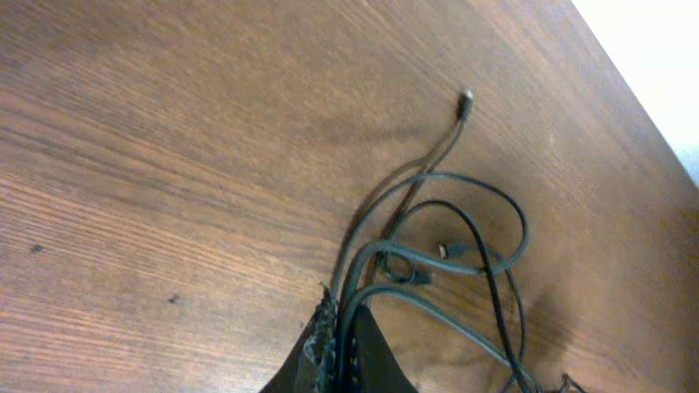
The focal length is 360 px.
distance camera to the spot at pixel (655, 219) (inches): 24
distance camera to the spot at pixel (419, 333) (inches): 11
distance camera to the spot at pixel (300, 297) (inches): 9
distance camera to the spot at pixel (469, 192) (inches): 13
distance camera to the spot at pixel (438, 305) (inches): 11
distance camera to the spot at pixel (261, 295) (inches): 8
